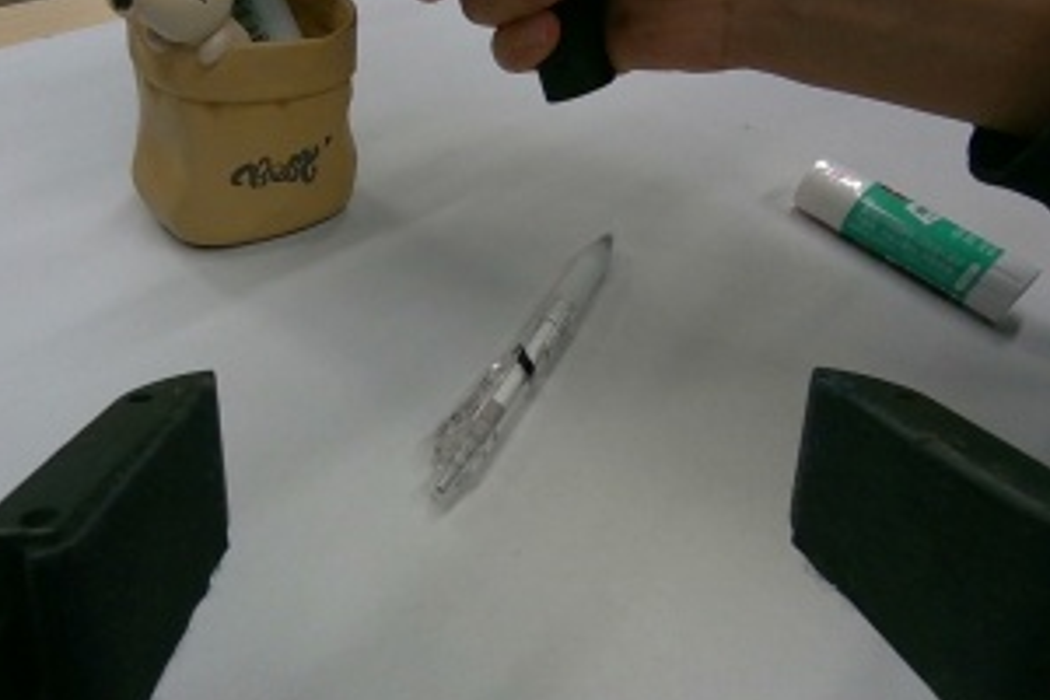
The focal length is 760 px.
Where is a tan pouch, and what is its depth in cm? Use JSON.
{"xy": [246, 155], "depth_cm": 25.9}
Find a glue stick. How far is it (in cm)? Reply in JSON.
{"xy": [974, 274], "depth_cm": 29.8}
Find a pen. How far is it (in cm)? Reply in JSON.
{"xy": [474, 428], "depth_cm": 23.2}
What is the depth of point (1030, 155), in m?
0.203
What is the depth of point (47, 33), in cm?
43.4
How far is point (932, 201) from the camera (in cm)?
37.4
